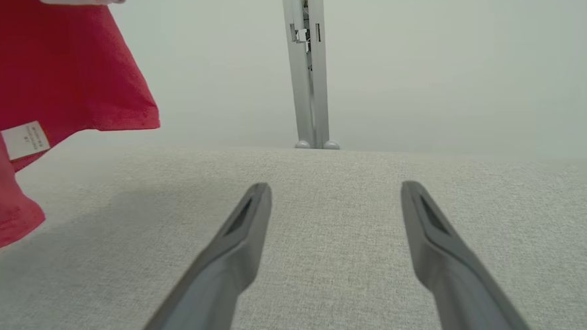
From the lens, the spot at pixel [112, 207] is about 36.7 cm away.
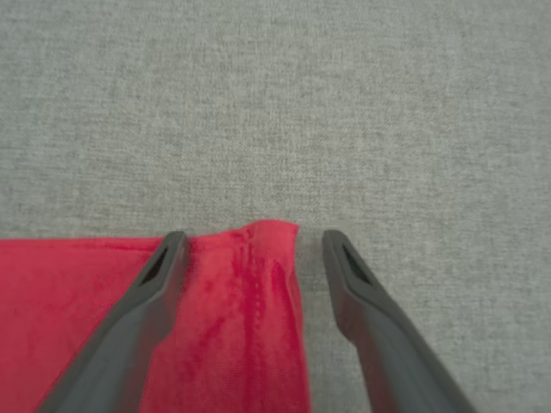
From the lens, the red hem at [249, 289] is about 10.2 cm away.
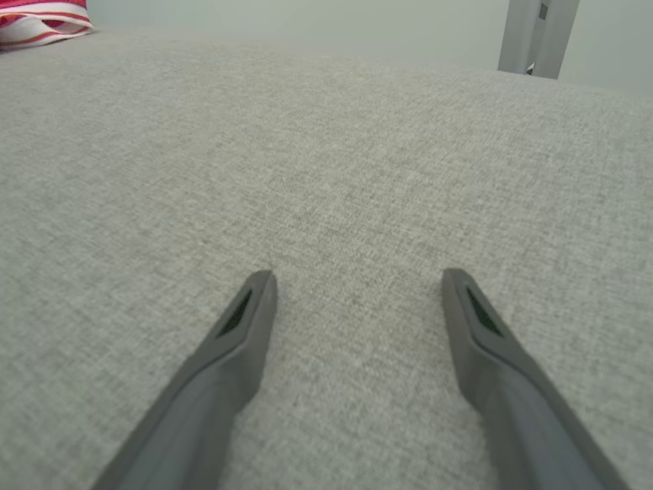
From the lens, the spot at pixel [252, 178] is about 14.6 cm away.
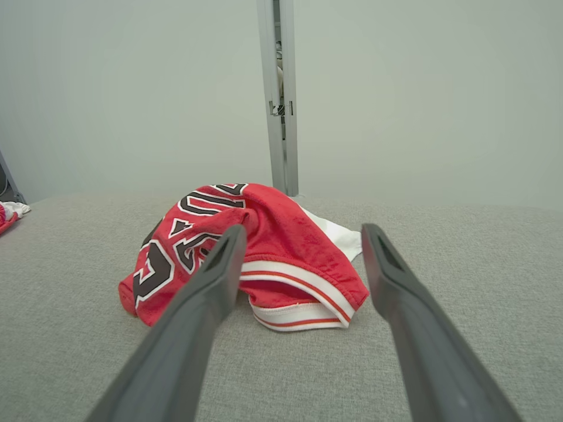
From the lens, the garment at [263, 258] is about 25.5 cm away.
